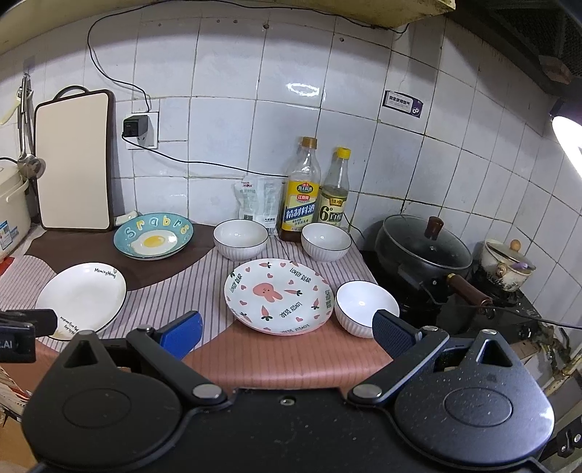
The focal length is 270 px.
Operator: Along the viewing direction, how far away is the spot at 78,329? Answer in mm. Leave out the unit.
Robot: 339
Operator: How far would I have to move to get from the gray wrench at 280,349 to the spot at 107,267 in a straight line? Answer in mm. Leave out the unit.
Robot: No gray wrench visible
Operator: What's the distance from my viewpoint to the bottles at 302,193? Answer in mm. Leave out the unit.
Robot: 592
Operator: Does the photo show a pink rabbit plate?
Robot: Yes
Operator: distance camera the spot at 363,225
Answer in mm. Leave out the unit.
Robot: 739
